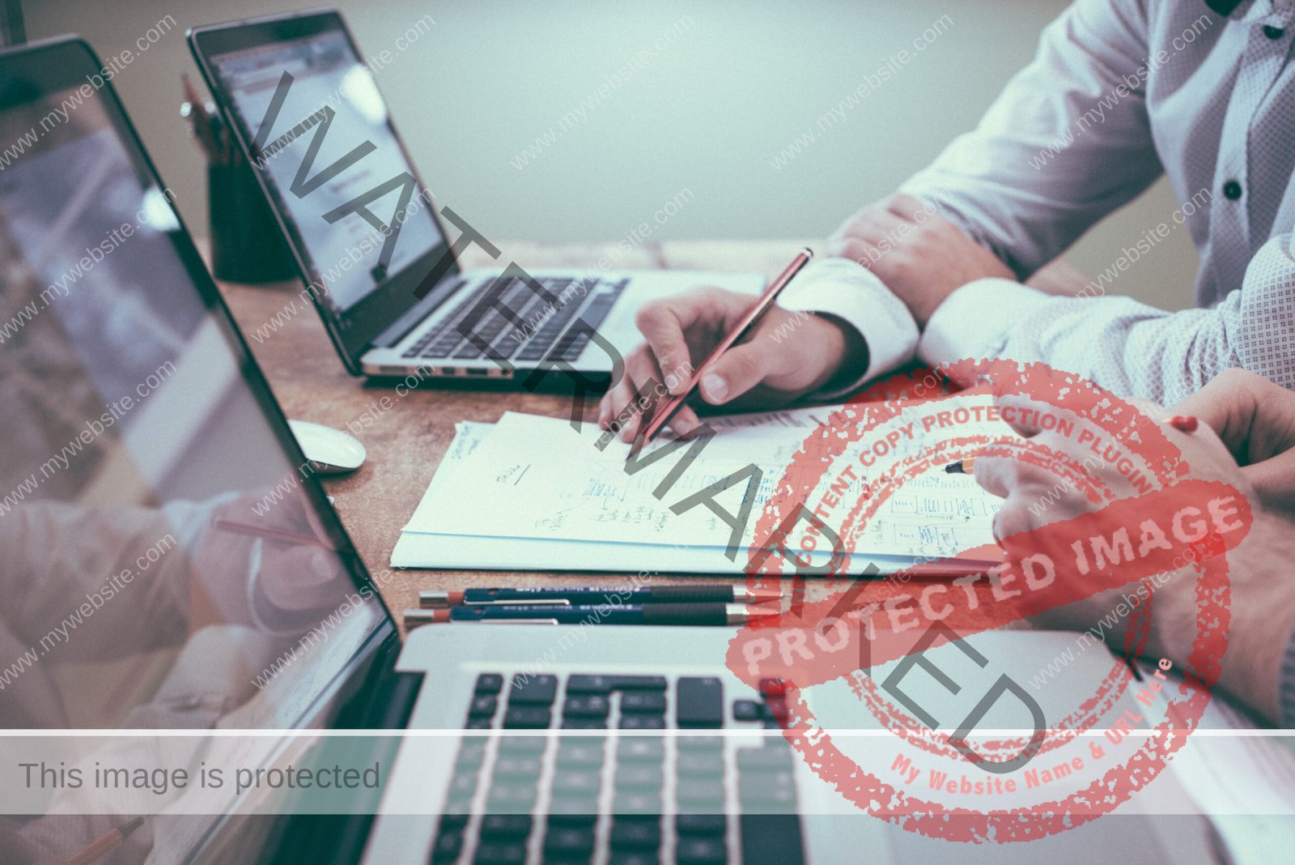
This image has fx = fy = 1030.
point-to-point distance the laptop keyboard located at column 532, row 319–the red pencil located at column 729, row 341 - 22.0 centimetres
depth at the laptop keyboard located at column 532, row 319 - 80.8 centimetres
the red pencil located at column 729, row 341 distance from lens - 64.2 centimetres
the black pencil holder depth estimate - 90.7 centimetres
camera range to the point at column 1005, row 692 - 43.9 centimetres
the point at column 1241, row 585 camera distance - 46.0 centimetres
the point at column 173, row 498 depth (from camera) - 38.7 centimetres
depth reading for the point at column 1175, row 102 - 80.4 centimetres
